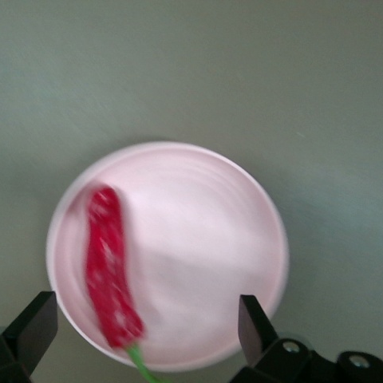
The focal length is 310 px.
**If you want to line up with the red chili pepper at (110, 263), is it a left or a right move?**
left

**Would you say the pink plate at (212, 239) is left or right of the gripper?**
right

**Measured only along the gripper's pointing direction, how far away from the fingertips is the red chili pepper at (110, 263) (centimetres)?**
9.1 cm

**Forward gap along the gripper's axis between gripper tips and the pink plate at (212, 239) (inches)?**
4.6 in

